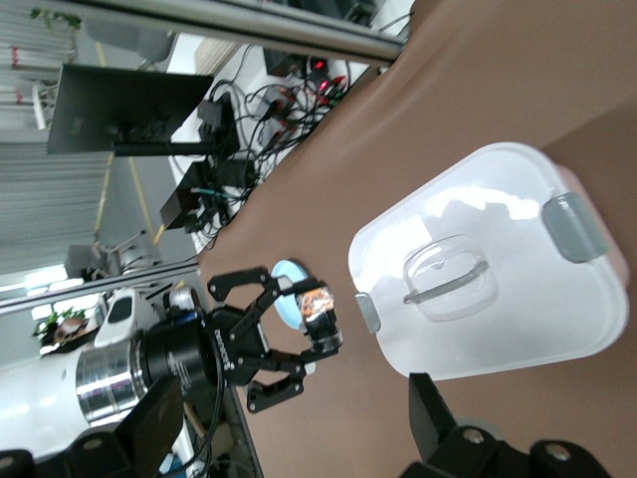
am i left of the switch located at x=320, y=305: yes
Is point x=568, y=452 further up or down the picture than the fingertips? down
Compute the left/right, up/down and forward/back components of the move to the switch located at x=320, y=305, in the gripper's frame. right: 0.013 m, down: 0.035 m and forward: 0.237 m
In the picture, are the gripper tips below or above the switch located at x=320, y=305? below
